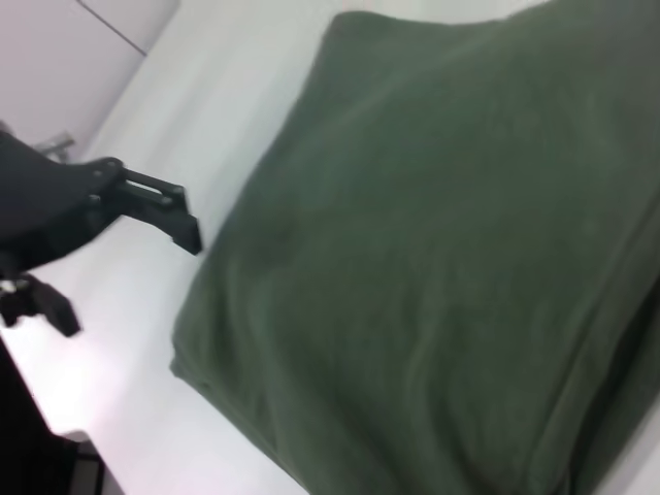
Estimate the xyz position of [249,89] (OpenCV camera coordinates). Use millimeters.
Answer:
(-79, -148, 574)

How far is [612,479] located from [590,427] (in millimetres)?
16

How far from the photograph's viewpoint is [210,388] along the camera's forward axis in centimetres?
34.8

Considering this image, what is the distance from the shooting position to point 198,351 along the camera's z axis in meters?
0.358

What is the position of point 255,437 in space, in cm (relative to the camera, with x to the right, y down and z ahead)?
(-3.9, 9.0, 30.3)

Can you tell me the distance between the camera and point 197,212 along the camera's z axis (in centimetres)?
51.9

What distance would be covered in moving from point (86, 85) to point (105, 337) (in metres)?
0.489

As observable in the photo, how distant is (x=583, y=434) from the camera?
0.198m

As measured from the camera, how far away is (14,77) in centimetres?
82.0

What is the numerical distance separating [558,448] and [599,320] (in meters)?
0.043

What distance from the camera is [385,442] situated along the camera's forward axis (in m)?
0.240

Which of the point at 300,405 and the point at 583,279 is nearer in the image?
the point at 583,279

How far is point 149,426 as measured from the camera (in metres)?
0.407

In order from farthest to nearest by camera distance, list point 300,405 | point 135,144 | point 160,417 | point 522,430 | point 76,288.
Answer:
point 135,144
point 76,288
point 160,417
point 300,405
point 522,430

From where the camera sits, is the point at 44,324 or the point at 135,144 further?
the point at 135,144

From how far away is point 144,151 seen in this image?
2.267 feet

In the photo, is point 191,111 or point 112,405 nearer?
point 112,405

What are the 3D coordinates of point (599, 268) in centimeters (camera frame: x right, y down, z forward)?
(8.8, 0.6, 20.9)

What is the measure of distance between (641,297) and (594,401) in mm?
36

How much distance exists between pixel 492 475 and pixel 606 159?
0.391 feet

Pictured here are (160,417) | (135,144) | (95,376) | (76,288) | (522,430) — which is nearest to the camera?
(522,430)

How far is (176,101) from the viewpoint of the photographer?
2.288ft

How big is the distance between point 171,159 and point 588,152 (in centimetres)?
46.7
